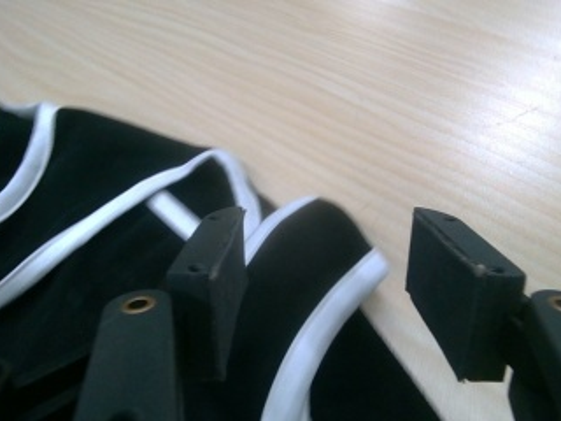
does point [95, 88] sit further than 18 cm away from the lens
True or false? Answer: true
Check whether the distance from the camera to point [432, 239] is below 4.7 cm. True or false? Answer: false
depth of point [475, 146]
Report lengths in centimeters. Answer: 20 cm
